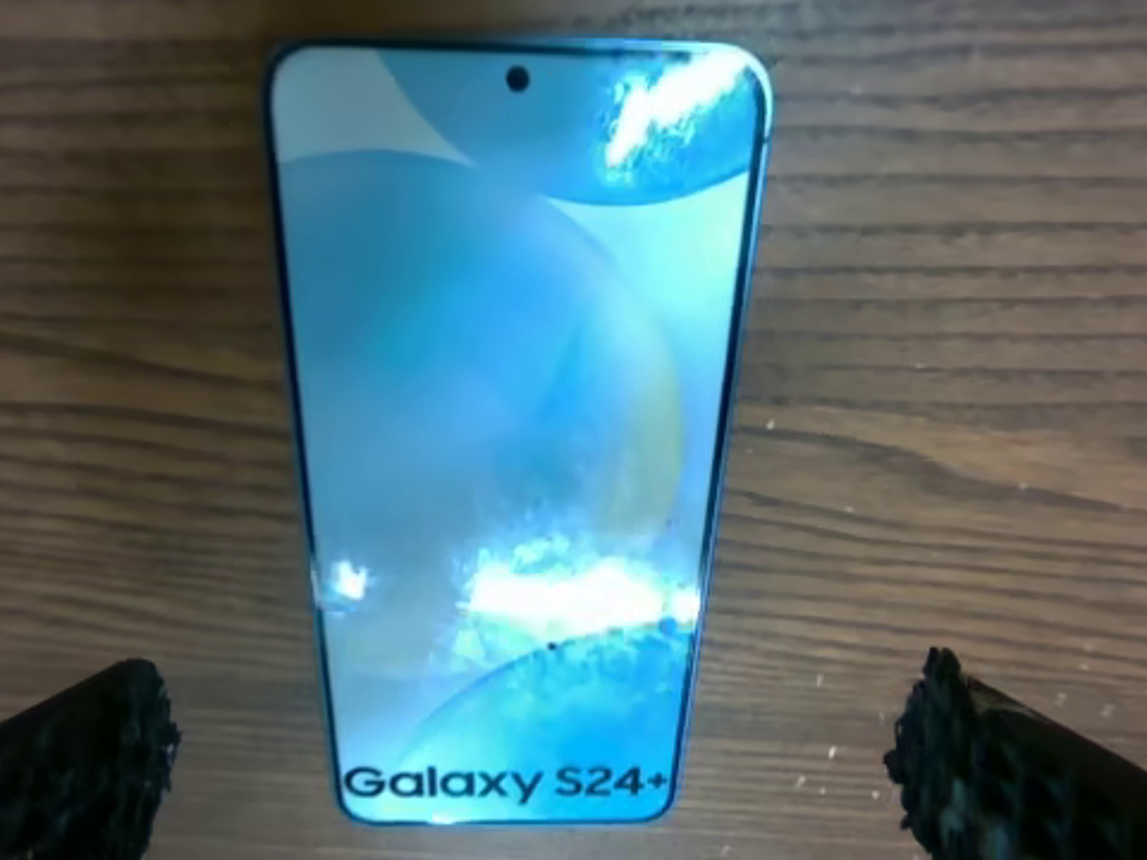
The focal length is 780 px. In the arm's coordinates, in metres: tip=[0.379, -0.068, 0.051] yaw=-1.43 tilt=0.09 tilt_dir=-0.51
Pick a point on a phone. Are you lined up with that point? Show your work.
Phone: at (517, 180)
Going straight down, the gripper lands at: (528, 511)
Error right in the image ≈ -0.002 m
Error up in the image ≈ 0.059 m
Image right, in the arm's axes = (cos(yaw), sin(yaw)) = (cos(-1.43), sin(-1.43)) = (0.140, -0.990)
Image up, in the arm's axes = (-sin(yaw), cos(yaw)) = (0.990, 0.140)
Move = error right · image right + error up · image up = -0.002 · (0.140, -0.990) + 0.059 · (0.990, 0.140) = (0.058, 0.010) m
Target = tip + move = (0.379, -0.068) + (0.058, 0.010) = (0.437, -0.058) m
Length of the move = √(0.058² + 0.010²) = 0.059 m
Lined up (within 0.02 m)? 0.059 ≥ 0.02, so no
